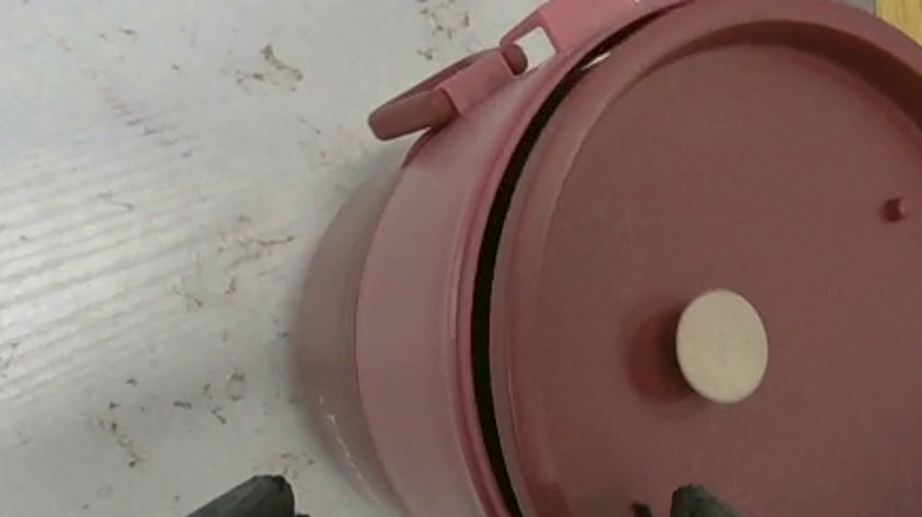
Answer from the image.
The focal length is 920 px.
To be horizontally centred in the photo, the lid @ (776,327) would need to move left.
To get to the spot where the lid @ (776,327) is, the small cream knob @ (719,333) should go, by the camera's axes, 0.015 metres right, 0.002 metres up and 0.014 metres forward.
